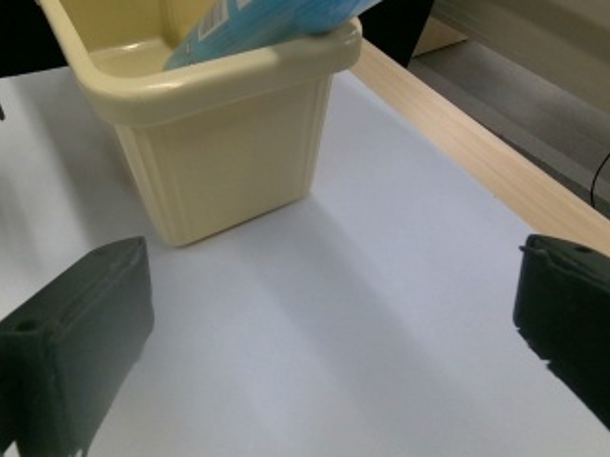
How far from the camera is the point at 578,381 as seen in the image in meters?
0.077

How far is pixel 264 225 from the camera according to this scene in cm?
34.5

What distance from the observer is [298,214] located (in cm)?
35.5

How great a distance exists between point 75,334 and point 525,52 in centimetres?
159.9

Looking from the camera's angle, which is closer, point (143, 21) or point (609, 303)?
point (609, 303)

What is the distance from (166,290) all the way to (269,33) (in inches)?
7.43

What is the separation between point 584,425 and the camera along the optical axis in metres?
0.260

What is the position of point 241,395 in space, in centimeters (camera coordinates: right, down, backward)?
(-4.0, 10.5, -25.8)

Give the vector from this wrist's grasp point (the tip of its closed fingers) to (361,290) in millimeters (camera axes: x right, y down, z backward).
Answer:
(36, 38, -200)

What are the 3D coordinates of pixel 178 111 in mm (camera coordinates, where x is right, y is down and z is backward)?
(-64, -59, -206)

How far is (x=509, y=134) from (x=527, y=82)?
1.173 feet

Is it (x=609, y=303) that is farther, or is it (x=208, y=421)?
(x=208, y=421)

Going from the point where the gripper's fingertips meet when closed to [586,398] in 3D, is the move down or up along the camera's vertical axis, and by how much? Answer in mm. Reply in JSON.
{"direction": "down", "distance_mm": 23}

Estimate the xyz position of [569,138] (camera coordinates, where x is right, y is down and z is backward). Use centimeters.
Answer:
(98.7, -33.9, -156.1)

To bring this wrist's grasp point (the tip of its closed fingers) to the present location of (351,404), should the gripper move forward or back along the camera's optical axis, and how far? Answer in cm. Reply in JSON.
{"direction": "forward", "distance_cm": 14.6}

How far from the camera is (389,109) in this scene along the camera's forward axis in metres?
0.459

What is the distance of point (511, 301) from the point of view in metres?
0.314

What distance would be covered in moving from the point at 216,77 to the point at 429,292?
0.705 ft

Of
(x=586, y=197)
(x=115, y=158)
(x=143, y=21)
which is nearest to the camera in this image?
(x=115, y=158)

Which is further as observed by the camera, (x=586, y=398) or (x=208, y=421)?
(x=208, y=421)

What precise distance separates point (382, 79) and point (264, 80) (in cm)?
35.7

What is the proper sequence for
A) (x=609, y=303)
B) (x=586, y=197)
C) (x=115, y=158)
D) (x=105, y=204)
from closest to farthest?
1. (x=609, y=303)
2. (x=105, y=204)
3. (x=115, y=158)
4. (x=586, y=197)

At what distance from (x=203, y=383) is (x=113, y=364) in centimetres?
20.4

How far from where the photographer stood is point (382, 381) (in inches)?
10.60

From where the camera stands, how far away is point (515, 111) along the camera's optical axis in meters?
1.626

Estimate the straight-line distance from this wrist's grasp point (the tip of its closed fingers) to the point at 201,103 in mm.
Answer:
136

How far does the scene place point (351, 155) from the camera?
1.338ft
